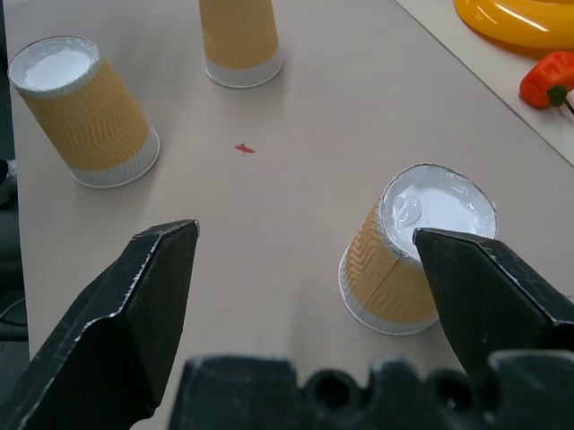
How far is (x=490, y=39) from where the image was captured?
0.349m

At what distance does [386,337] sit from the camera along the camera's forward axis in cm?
21.0

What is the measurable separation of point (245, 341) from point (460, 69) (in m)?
0.310

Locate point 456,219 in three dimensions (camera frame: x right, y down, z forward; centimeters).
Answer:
(7.8, 0.3, 15.9)

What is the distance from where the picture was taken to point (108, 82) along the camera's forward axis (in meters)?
0.224

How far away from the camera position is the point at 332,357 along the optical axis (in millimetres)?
205

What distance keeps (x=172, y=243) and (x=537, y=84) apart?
0.326 m

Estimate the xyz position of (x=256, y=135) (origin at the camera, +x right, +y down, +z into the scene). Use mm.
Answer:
(-22, -64, 292)

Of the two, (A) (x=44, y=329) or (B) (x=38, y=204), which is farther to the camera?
(B) (x=38, y=204)

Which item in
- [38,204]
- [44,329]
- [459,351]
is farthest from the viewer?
[38,204]

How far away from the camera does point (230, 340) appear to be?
21.0cm

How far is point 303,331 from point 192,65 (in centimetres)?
26.8

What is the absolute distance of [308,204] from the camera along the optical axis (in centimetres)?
25.8

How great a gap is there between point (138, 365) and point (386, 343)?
17.7cm

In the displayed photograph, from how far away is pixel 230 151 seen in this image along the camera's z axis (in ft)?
0.932

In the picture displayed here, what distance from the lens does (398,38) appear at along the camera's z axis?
36.0 centimetres

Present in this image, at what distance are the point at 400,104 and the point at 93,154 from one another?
0.249m

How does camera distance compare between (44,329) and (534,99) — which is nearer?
(44,329)

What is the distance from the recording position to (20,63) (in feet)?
0.699

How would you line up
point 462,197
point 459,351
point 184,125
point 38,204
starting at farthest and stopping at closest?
point 184,125, point 38,204, point 462,197, point 459,351

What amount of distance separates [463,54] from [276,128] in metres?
0.204

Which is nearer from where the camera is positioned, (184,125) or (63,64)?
(63,64)

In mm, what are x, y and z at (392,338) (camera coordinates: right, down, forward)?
(65, 75, 210)
